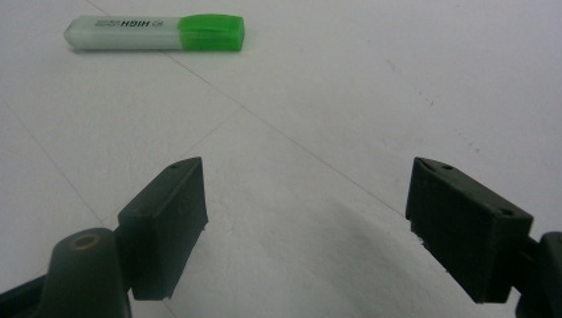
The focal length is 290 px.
**Let me know the depth of the highlighter at [155, 33].**
~18.8 centimetres

**For my depth test, please say which of the spot at pixel [473, 52] and the spot at pixel [273, 235] is the farther object.**
The spot at pixel [473, 52]

**i need the depth for the spot at pixel [467, 206]**
~7.1 centimetres

